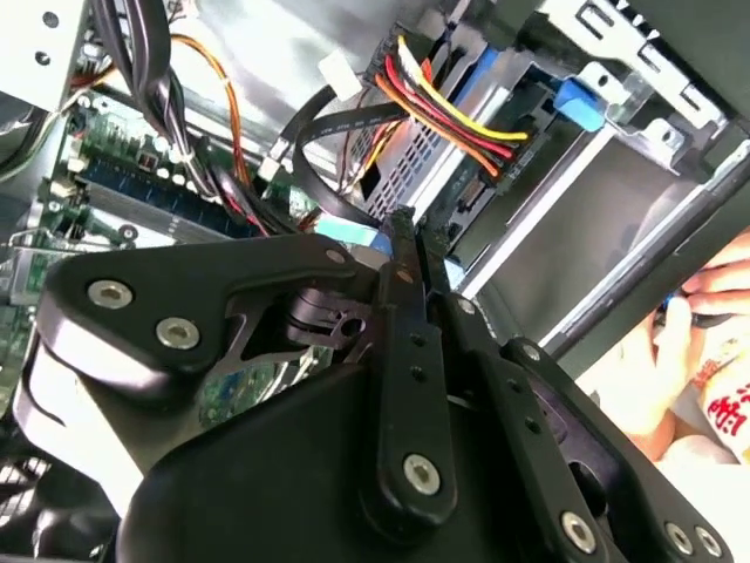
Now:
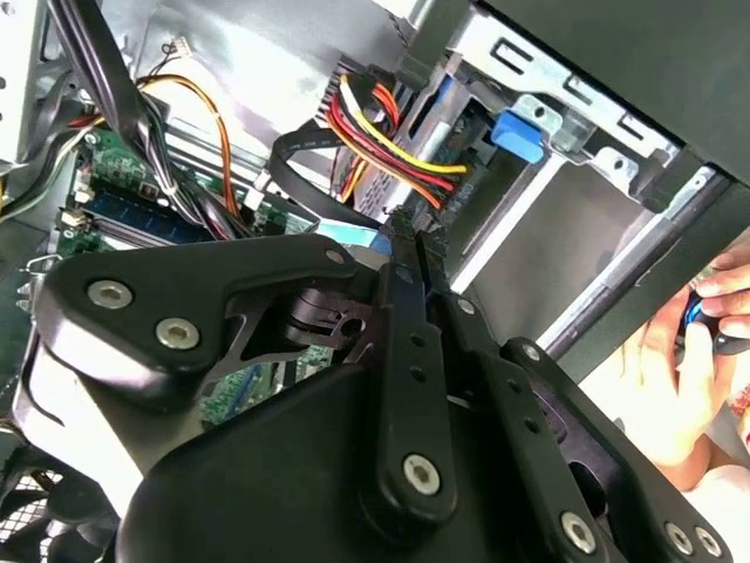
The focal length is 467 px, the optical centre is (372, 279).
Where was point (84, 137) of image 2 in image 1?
[78, 100]
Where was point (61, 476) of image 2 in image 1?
[47, 465]
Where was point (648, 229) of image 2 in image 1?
[687, 201]
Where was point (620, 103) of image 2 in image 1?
[687, 73]
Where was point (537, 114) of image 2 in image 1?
[600, 82]
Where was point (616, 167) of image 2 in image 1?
[664, 139]
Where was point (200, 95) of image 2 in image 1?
[209, 58]
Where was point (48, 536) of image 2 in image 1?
[38, 528]
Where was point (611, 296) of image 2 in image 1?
[647, 265]
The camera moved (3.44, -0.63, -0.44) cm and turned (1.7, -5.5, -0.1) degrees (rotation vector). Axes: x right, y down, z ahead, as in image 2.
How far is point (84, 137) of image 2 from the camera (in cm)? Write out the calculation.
Match in image 1: (78, 100)
Lens distortion: small
Without the rotation = (78, 100) rotated by (-1.7, 5.5, 0.1) degrees = (140, 124)
Shift in x = 140 - 84 = 56 px
Pixels from centre = 140 - 372 = -232 px
Depth = (focal length * move right - pixels from centre * move ahead) / shift = (467 * 3.44 - (-232) * (-0.44)) / 56 = (1606.48 - 102.08) / 56 = 1504.4 / 56 = 26.9 cm
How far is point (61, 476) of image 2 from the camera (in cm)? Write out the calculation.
Match in image 1: (47, 465)
Lens distortion: small
Without the rotation = (47, 465) rotated by (-1.7, 5.5, 0.1) degrees = (106, 469)
Shift in x = 106 - 61 = 45 px
Pixels from centre = 106 - 372 = -266 px
Depth = (focal length * move right - pixels from centre * move ahead) / shift = (467 * 3.44 - (-266) * (-0.44)) / 45 = (1606.48 - 117.04) / 45 = 1489.44 / 45 = 33.1 cm
